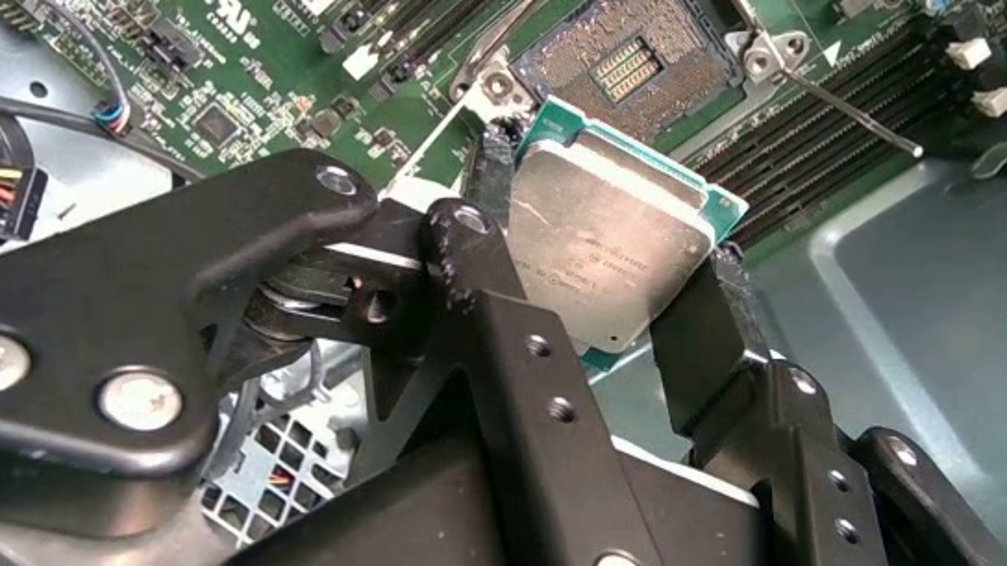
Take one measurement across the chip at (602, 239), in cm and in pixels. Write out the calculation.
True size ≈ 4.2 cm
Opposite edges: (510, 185), (683, 286)
Size in pixels = √((683 − 510)² + (286 − 185)²) = 200 px
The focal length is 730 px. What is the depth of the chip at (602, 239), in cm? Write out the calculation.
Distance = focal length × true size / size in pixels = 730 × 4.2 / 200 = 15.3 cm
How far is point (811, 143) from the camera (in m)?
0.253
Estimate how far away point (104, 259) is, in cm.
7.5
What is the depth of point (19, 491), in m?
0.057
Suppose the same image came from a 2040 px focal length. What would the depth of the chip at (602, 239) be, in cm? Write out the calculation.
Distance = focal length × true size / size in pixels = 2040 × 4.2 / 200 = 42.8 cm
